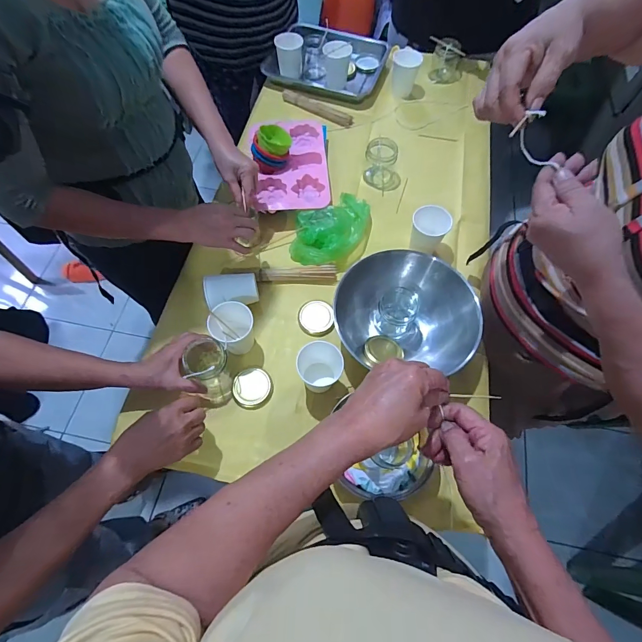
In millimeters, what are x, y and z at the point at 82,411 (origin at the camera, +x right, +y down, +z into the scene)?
(-868, 328, 1319)

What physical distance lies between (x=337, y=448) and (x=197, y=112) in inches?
24.20

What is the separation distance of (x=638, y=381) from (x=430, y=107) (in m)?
0.831

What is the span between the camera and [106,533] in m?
0.784

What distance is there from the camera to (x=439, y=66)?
3.193 ft

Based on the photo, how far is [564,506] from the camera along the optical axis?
46.32 inches

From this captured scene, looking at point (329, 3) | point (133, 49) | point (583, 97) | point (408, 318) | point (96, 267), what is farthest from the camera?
point (583, 97)

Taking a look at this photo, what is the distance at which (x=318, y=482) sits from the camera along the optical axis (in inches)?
12.39

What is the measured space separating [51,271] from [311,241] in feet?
4.348

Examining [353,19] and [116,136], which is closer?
[116,136]

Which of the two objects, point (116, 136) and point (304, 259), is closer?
point (116, 136)

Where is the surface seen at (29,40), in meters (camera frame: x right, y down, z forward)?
(-0.323, -0.310, 0.401)

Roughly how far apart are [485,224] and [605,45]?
373mm

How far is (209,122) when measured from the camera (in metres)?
0.648

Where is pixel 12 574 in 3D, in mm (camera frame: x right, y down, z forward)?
(-290, 238, 340)

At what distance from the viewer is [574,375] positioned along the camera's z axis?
0.508 m

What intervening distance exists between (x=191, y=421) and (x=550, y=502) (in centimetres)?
125.5

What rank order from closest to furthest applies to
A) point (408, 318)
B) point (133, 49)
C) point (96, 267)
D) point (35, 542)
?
point (35, 542)
point (133, 49)
point (408, 318)
point (96, 267)

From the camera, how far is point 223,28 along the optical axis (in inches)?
37.11

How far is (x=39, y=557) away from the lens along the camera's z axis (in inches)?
14.01

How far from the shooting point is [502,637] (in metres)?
0.217

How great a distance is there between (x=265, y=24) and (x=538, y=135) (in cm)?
122.9

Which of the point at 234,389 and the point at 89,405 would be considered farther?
the point at 89,405
